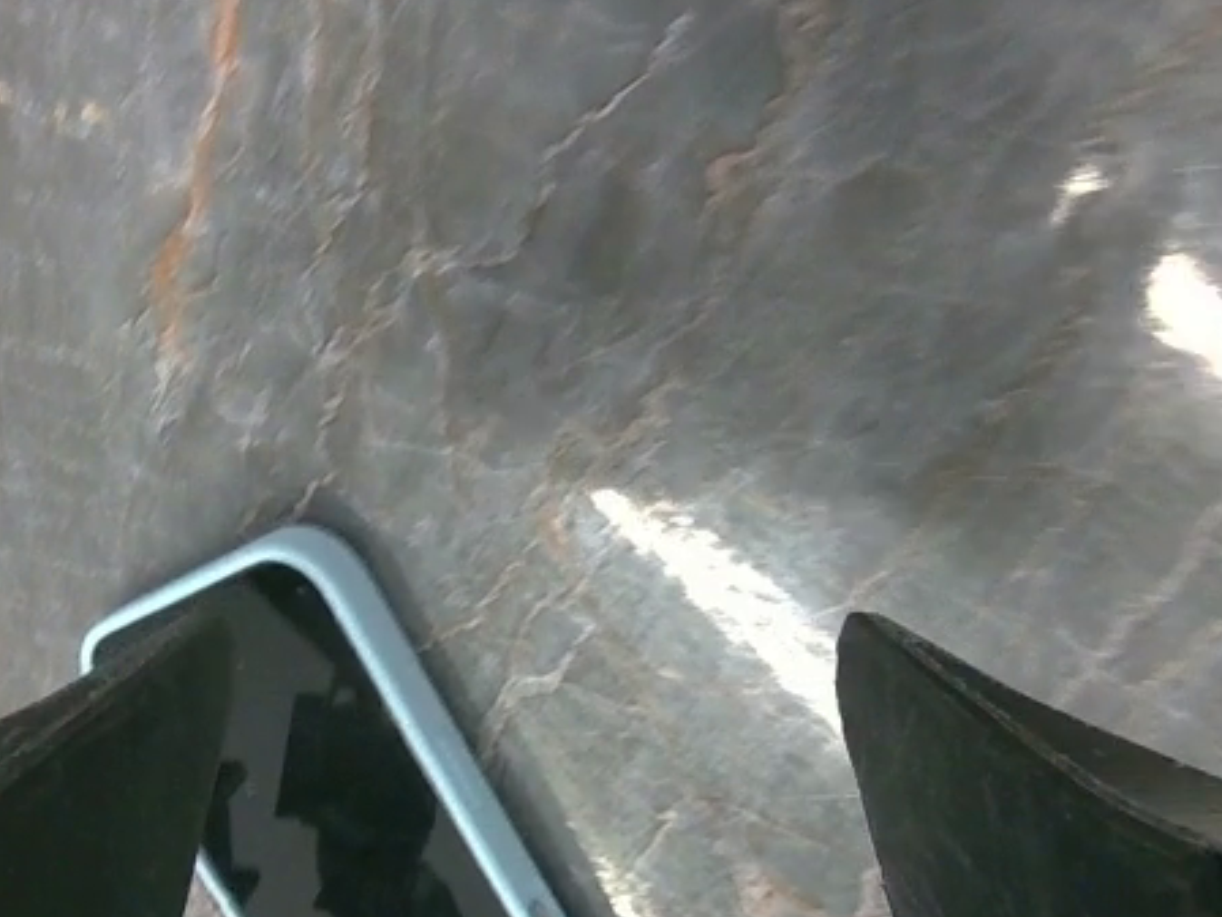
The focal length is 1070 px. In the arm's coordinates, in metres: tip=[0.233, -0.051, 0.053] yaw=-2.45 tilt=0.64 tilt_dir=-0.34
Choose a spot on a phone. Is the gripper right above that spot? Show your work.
Phone: pixel (379, 891)
Going straight down, the gripper lands at: (623, 529)
Gap right in the picture ≈ -0.049 m
Gap up in the picture ≈ -0.084 m
Picture right, in the arm's axes = (cos(yaw), sin(yaw)) = (cos(-2.45), sin(-2.45)) = (-0.770, -0.638)
Picture up, in the arm's axes = (-sin(yaw), cos(yaw)) = (0.638, -0.770)
Move = gap right × picture right + gap up × picture up = -0.049 × (-0.770, -0.638) + (-0.084) × (0.638, -0.770) = (-0.016, 0.096) m
Goal = tip + move = (0.233, -0.051) + (-0.016, 0.096) = (0.217, 0.045) m
Distance to move = √((-0.016)² + 0.096²) = 0.097 m
Lined up (within 0.02 m)? 0.097 ≥ 0.02, so no
